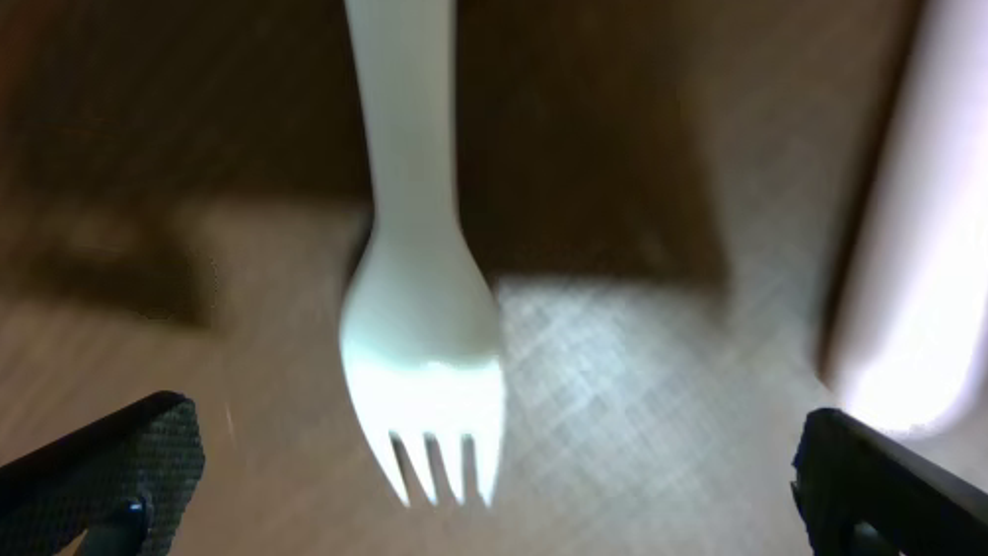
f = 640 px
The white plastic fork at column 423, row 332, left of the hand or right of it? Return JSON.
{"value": "left"}
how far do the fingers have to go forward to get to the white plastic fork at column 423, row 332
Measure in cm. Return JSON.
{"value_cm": 2.0}
